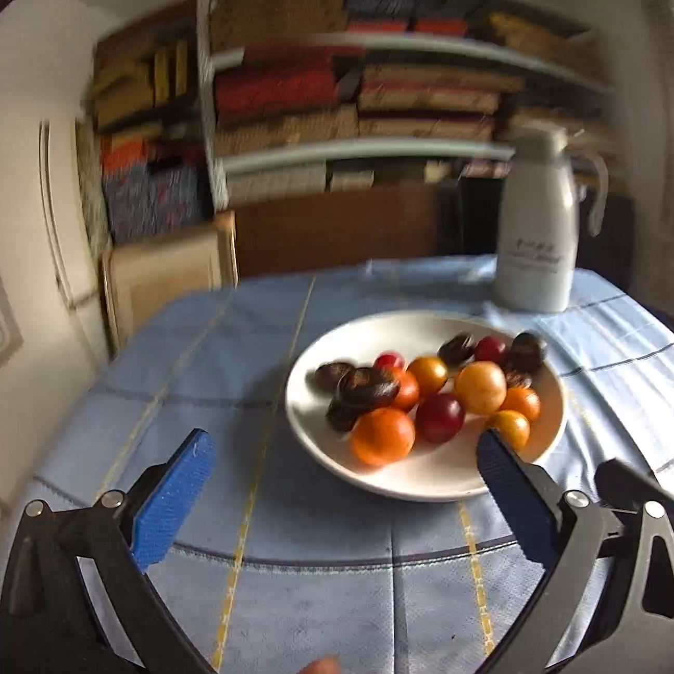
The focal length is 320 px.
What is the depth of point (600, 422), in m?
0.237
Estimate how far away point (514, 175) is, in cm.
39.3
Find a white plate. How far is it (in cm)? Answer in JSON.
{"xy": [434, 471], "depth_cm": 22.1}
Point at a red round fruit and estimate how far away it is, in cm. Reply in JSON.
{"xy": [440, 417], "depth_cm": 23.3}
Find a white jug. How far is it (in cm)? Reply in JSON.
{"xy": [538, 205], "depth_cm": 37.7}
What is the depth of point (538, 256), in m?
0.402
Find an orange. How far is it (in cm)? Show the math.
Location: (382, 438)
Edge pixels: (350, 446), (413, 426)
Size in the image = √((413 − 350)² + (446 − 426)²) = 66 px
True size ≈ 4.7 cm
Depth = focal length × true size ÷ size in the image = 320 × 4.7 ÷ 66 = 22.8 cm
